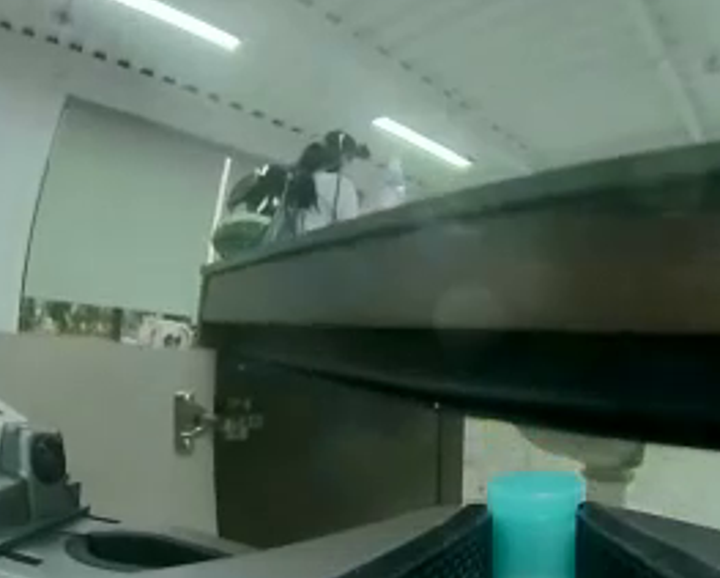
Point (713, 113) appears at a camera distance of eight feet.
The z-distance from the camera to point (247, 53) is eleven feet.
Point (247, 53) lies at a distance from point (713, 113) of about fourteen feet.
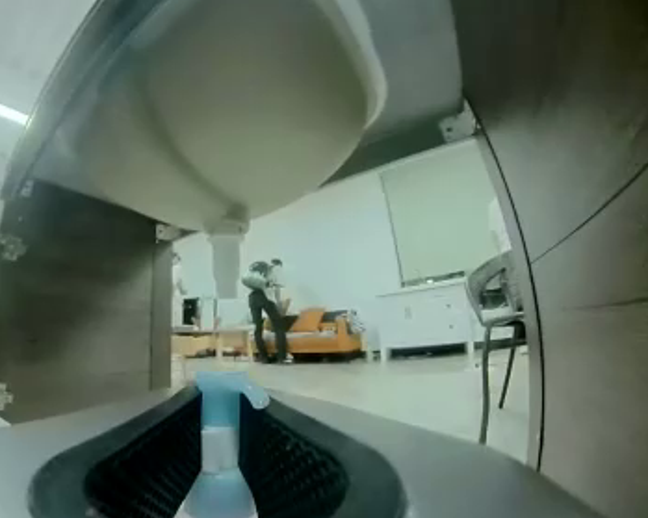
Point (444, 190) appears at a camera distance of thirteen feet.
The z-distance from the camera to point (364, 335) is twelve feet.
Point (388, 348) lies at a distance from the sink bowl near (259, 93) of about eleven feet.
